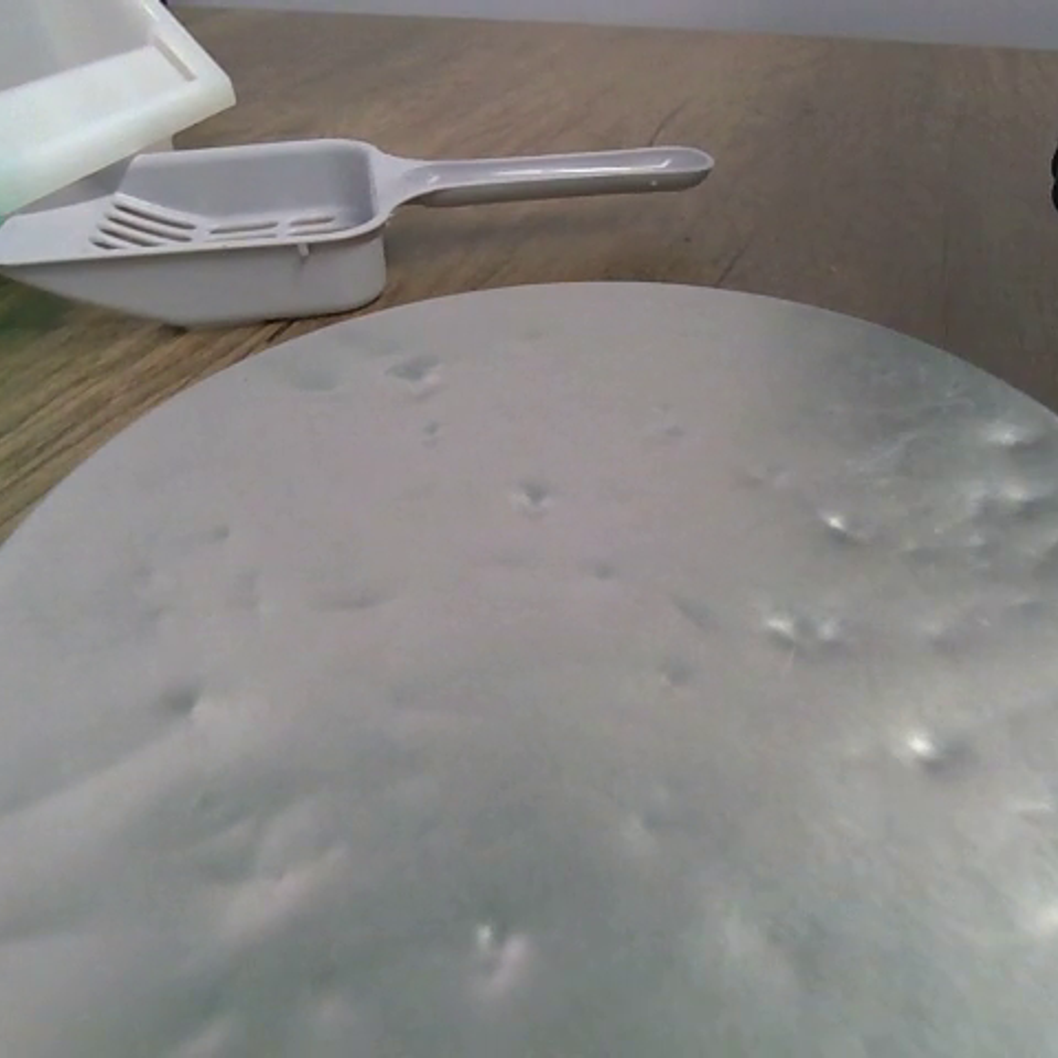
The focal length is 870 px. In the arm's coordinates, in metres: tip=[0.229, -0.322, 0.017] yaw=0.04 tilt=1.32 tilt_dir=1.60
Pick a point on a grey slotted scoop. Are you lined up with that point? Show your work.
Grey slotted scoop: pixel (236, 254)
Going straight down, the gripper lands at: (596, 851)
Error right in the picture ~ -0.090 m
Error up in the picture ~ 0.164 m
Picture right, in the arm's axes = (cos(yaw), sin(yaw)) = (cos(0.04), sin(0.04)) = (0.999, 0.040)
Picture up, in the arm's axes = (-sin(yaw), cos(yaw)) = (-0.040, 0.999)
Move = error right * picture right + error up * picture up = -0.090 * (0.999, 0.040) + 0.164 * (-0.040, 0.999) = (-0.096, 0.160) m
Goal = tip + move = (0.229, -0.322) + (-0.096, 0.160) = (0.133, -0.162) m
Length of the move = sqrt((-0.096)**2 + 0.160**2) = 0.187 m
Lined up (within 0.02 m)? 0.187 >= 0.02, so no
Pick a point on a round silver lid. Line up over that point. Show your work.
Round silver lid: pixel (541, 671)
Going straight down, the gripper lands at: (596, 851)
Error right in the picture ~ -0.004 m
Error up in the picture ~ -0.012 m (measured parallel to the ground, though from here the point appears above the landing spot)
Picture right, in the arm's axes = (cos(yaw), sin(yaw)) = (cos(0.04), sin(0.04)) = (0.999, 0.040)
Picture up, in the arm's axes = (-sin(yaw), cos(yaw)) = (-0.040, 0.999)
Move = error right * picture right + error up * picture up = -0.004 * (0.999, 0.040) + (-0.012) * (-0.040, 0.999) = (-0.004, -0.012) m
Goal = tip + move = (0.229, -0.322) + (-0.004, -0.012) = (0.225, -0.334) m
Length of the move = sqrt((-0.004)**2 + (-0.012)**2) = 0.013 m
Lined up before moving (within 0.02 m)? 0.013 < 0.02, so yes
